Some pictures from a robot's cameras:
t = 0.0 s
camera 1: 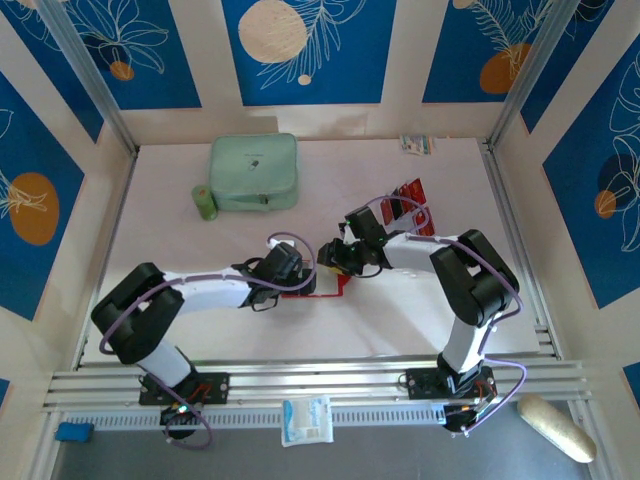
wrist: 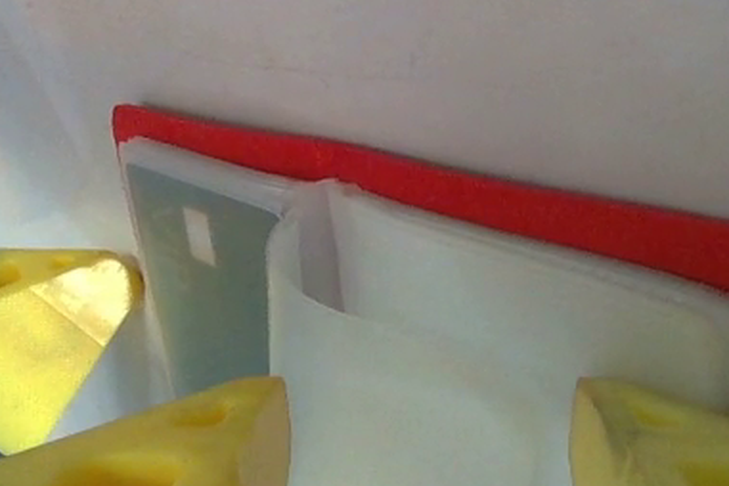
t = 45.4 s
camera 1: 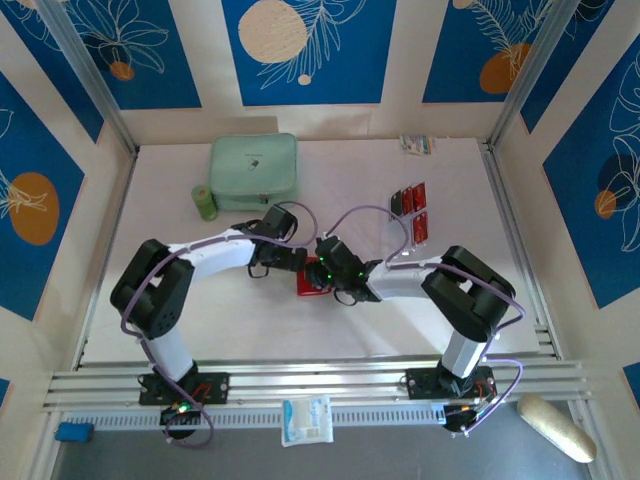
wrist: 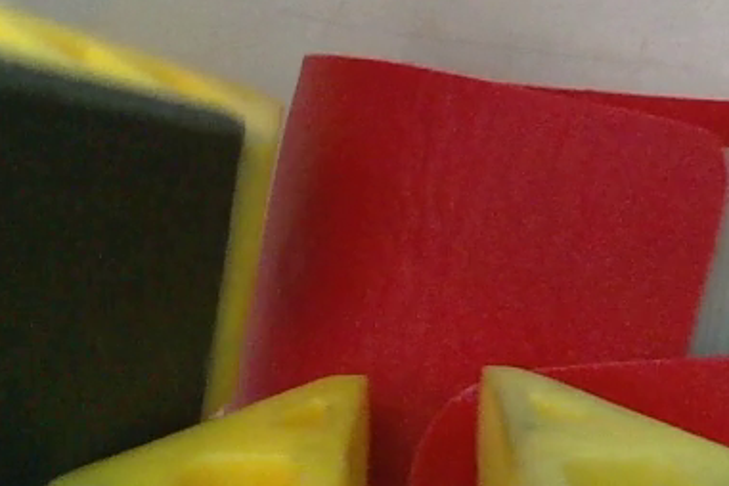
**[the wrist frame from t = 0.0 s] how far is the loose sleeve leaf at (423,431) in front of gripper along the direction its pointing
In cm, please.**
1.5 cm

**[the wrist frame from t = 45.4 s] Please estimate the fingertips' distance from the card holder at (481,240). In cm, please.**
2.3 cm

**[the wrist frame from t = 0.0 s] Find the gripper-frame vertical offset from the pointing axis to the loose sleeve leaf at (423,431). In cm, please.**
2.0 cm down

